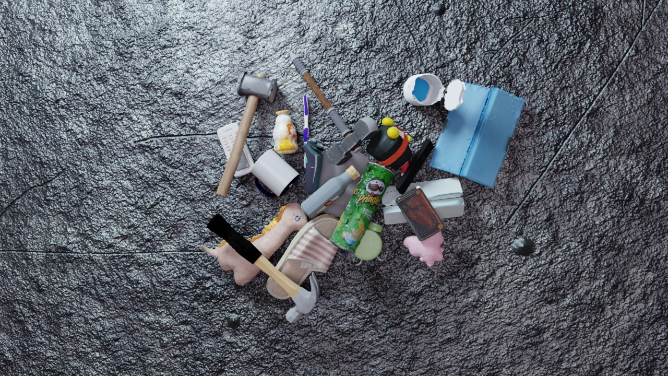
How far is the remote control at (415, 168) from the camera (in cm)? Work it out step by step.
Edges: (431, 141), (398, 191)
Physical size across the view ~ 14.7 cm
Apparent size = sqrt((431 - 398)**2 + (191 - 141)**2) = 60 px
Focal length ~ 480 px
Distance = focal length * physical size / apparent size = 480 * 14.7 / 60 = 117.6 cm
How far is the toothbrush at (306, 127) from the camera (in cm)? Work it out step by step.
Edges: (306, 95), (306, 167)
Physical size across the view ~ 18.7 cm
Apparent size = 167 - 95 = 72 px
Distance = focal length * physical size / apparent size = 480 * 18.7 / 72 = 124.7 cm
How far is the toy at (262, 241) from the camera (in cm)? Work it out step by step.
Edges: (219, 265), (307, 221)
Physical size across the view ~ 25.4 cm
Apparent size = sqrt((307 - 219)**2 + (265 - 221)**2) = 98 px
Distance = focal length * physical size / apparent size = 480 * 25.4 / 98 = 124.4 cm
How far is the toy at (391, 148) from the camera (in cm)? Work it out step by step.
Edges: (369, 141), (409, 165)
Physical size across the view ~ 11.4 cm
Apparent size = sqrt((409 - 369)**2 + (165 - 141)**2) = 47 px
Distance = focal length * physical size / apparent size = 480 * 11.4 / 47 = 116.4 cm
